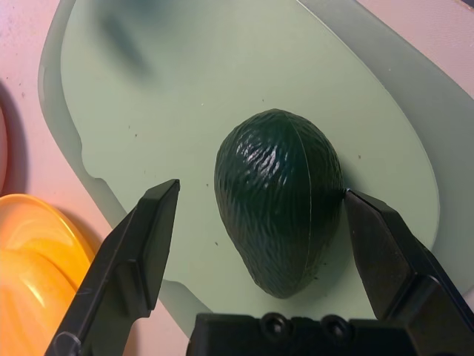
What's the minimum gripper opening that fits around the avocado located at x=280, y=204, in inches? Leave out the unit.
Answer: 2
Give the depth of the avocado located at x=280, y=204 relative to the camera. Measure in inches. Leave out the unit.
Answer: 5
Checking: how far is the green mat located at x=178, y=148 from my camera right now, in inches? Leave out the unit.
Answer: 9
